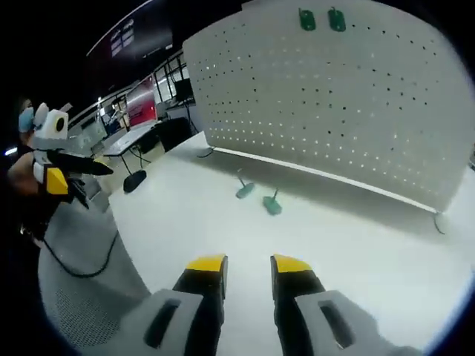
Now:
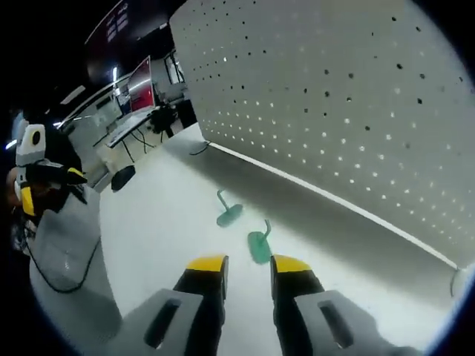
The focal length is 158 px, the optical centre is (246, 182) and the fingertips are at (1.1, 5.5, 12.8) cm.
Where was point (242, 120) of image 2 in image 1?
[247, 125]
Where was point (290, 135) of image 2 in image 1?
[293, 133]
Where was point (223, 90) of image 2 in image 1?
[232, 102]
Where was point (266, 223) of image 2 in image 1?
[275, 190]
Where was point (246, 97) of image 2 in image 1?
[254, 106]
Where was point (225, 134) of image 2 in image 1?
[231, 138]
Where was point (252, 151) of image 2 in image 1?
[257, 149]
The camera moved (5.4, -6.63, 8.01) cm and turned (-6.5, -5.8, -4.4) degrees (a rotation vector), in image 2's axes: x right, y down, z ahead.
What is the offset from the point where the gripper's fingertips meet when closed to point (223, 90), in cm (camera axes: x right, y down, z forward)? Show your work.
Same point in image 1: (232, 102)
Lens distortion: noticeable, but triangulation still works here
Corrected for the turn = (232, 102) rotated by (6.5, 5.8, 4.4) degrees = (255, 78)
Disparity in x = 255 - 223 = 32 px
Pixels from centre = 255 - 246 = 9 px
Depth = (focal length · move right - pixels from centre · move ahead) / disparity = (158 · 5.4 - 9 · 8.01) / 32 = (853.2 - 72.09) / 32 = 781.11 / 32 = 24.4 cm
Right of the camera ≈ -4.2 cm
Down from the camera ≈ -16.5 cm
Offset = (right, down, depth) - fingertips = (-4.2, -16.5, 24.4) - (1.1, 5.5, 12.8) = (-5.3, -22.0, 11.6) cm
Between the fingers? no
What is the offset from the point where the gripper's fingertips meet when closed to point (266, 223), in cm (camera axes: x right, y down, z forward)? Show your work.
Same point in image 1: (275, 190)
Lens distortion: small
Corrected for the turn = (275, 190) rotated by (6.5, 5.8, 4.4) degrees = (292, 175)
Disparity in y = 175 - 223 = -48 px
Pixels from centre = 175 - 182 = -7 px
Depth = (focal length · move down - pixels from centre · move ahead) / disparity = (158 · (-6.63) - (-7) · 8.01) / (-48) = (-1047.54 - (-56.07)) / (-48) = -991.47 / (-48) = 20.7 cm
Right of the camera ≈ 2.6 cm
Down from the camera ≈ 5.6 cm
Offset = (right, down, depth) - fingertips = (2.6, 5.6, 20.7) - (1.1, 5.5, 12.8) = (1.5, 0.1, 7.9) cm
Between the fingers? no
